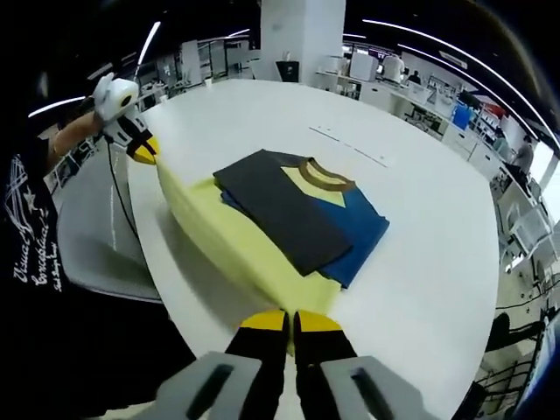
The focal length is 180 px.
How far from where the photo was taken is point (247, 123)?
56.9cm

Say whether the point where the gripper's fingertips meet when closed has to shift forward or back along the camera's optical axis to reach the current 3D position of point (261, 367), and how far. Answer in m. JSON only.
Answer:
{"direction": "back", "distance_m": 0.076}

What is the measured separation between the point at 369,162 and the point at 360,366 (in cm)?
48.3

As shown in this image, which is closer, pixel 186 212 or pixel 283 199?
pixel 186 212

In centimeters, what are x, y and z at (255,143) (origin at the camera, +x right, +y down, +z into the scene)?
(-9.4, -22.1, 47.3)

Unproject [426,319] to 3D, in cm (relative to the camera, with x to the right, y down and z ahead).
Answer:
(21.6, 15.1, 20.1)

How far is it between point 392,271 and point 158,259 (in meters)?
0.390

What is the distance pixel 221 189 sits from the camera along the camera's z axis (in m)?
0.358

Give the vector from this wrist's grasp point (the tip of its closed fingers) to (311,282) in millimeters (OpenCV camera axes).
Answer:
(20, 26, 121)

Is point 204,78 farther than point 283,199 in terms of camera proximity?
Yes

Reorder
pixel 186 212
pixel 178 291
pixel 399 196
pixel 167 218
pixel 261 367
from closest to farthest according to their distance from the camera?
pixel 261 367
pixel 186 212
pixel 178 291
pixel 167 218
pixel 399 196

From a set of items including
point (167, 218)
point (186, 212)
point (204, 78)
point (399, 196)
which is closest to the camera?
point (186, 212)

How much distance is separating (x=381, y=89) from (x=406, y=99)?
319 mm

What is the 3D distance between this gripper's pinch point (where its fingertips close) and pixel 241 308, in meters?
0.133

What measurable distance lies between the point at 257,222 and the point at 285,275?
0.337 ft

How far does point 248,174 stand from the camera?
37.6 cm

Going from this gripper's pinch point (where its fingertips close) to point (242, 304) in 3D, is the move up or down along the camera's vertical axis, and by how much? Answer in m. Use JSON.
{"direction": "down", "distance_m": 0.053}

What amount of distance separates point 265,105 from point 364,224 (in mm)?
715

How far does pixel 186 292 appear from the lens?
0.751 ft

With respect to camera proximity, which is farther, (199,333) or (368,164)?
(368,164)

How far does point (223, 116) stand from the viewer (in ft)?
2.078

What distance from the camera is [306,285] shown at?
245mm

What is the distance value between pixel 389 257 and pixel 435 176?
0.393m

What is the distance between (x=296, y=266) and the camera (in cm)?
26.1

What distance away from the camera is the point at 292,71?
2003 mm

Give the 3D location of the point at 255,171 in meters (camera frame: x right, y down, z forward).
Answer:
(-0.073, -0.111, 0.381)

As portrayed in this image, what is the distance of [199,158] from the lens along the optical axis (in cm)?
43.4
